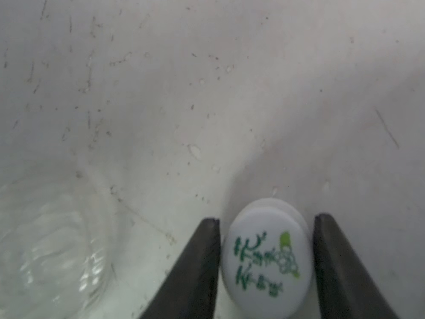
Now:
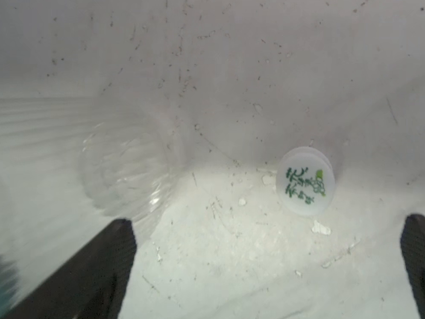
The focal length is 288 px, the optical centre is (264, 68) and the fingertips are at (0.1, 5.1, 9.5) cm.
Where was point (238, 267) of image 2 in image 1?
out of view
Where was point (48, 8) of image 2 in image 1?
out of view
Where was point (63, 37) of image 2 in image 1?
out of view
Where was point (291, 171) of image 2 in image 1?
[240, 242]
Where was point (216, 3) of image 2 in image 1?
[131, 16]
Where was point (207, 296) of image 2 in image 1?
out of view
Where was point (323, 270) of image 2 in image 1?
out of view
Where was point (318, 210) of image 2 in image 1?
[293, 305]
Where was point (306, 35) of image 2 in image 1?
[250, 38]
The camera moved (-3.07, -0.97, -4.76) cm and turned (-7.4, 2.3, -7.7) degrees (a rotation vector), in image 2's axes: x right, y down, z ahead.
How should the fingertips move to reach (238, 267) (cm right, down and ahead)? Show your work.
Same point in image 1: out of view, so can't triangulate
Depth ~ 15.7 cm
Right of the camera ~ -1.4 cm
Down from the camera ~ 10.1 cm
From the fingertips = (right, down, depth) - fingertips = (-1.4, 10.1, 15.7) - (0.1, 5.1, 9.5) = (-1.5, 5.0, 6.2) cm
If I closed now, would that point be between the fingertips? no
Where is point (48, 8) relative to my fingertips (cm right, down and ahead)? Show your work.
Same point in image 1: out of view, so can't triangulate
Depth ~ 17.9 cm
Right of the camera ~ -13.5 cm
Down from the camera ~ -3.5 cm
From the fingertips = (right, down, depth) - fingertips = (-13.5, -3.5, 17.9) - (0.1, 5.1, 9.5) = (-13.6, -8.6, 8.4) cm
If I closed now, would that point be between the fingertips? no
